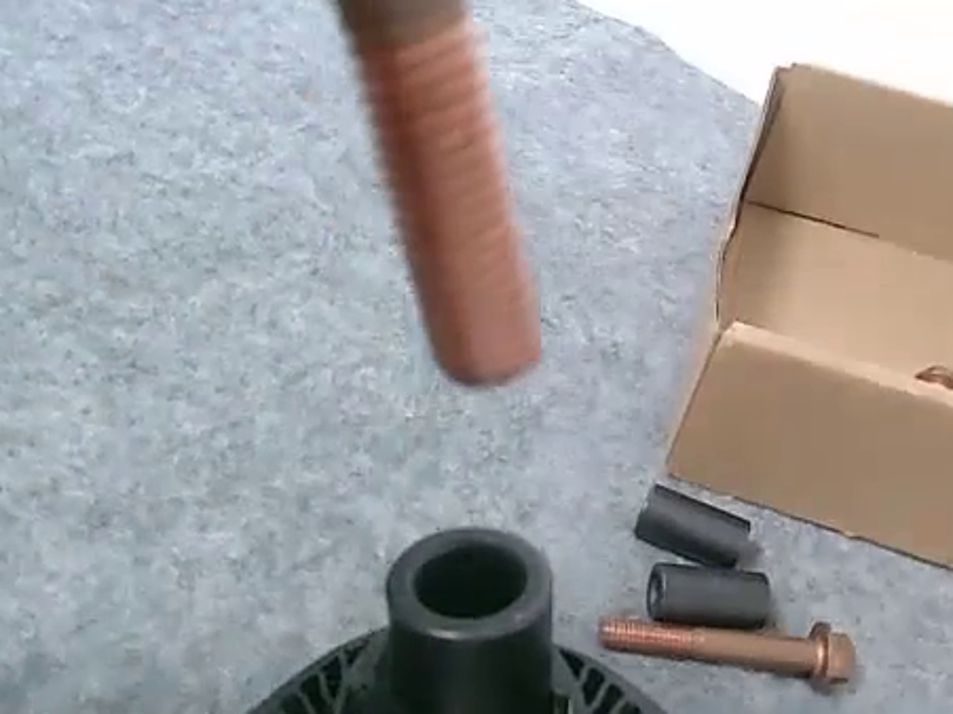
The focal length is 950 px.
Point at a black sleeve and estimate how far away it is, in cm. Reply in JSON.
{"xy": [470, 672], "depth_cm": 11.0}
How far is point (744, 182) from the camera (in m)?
0.354
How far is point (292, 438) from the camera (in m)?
0.318
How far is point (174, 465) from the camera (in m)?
0.303
